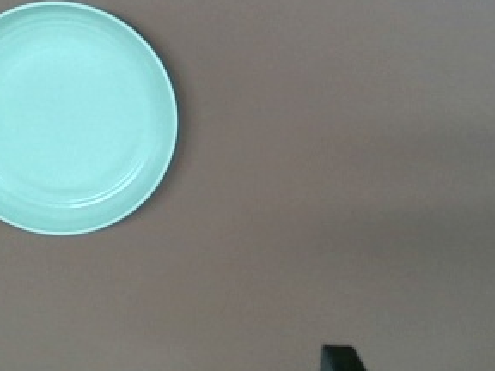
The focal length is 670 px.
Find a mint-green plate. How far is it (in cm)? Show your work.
Location: (57, 110)
Endpoints: (57, 2), (57, 234)
Size in the image = 234 − 2 = 232 px
Physical size ≈ 19.8 cm
Distance from the camera = focal length × physical size / size in the image = 670 × 19.8 / 232 = 57.2 cm
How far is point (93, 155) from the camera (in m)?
0.580
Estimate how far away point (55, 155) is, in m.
0.580
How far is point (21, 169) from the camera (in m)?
0.582
